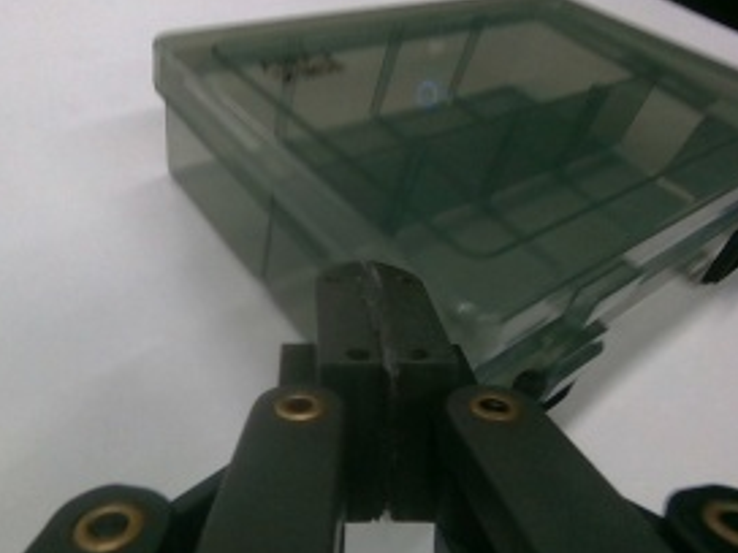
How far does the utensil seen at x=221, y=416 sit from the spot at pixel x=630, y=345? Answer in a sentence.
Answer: I can't answer that: there isn't a utensil in the photo.
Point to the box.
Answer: x=489, y=142
